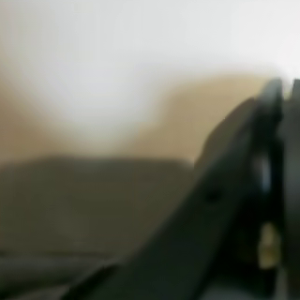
<question>How far is it from the spot at (289, 34) over to the spot at (215, 231)?
[A] 10 centimeters
[B] 5 centimeters
[C] 7 centimeters
[D] 3 centimeters</question>
<answer>C</answer>
<question>In this image, is the spot at (199, 88) over 6.2 centimeters away from the camera?
[A] No
[B] Yes</question>
<answer>B</answer>
<question>What's the distance to the spot at (215, 231) from the camera position?
[A] 8 centimeters
[B] 16 centimeters
[C] 4 centimeters</question>
<answer>A</answer>
